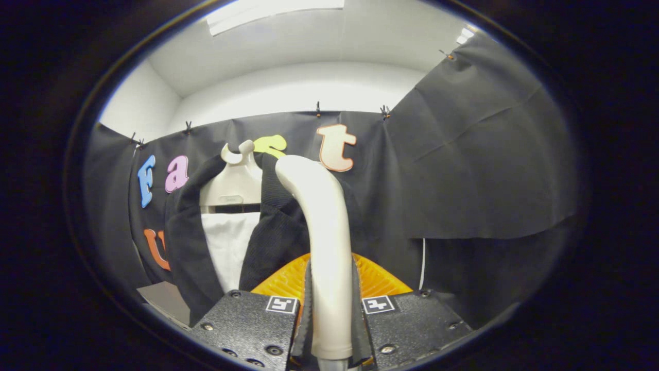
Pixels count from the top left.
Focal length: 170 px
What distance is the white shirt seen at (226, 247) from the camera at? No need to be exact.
About 0.20 m.
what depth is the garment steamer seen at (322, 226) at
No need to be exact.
About 0.12 m.
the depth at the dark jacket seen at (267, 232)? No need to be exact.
About 0.19 m.
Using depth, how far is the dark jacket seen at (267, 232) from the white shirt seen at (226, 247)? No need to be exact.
About 0.09 m.
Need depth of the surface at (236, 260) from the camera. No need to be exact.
About 0.19 m.
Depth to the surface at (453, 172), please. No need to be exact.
About 0.45 m.
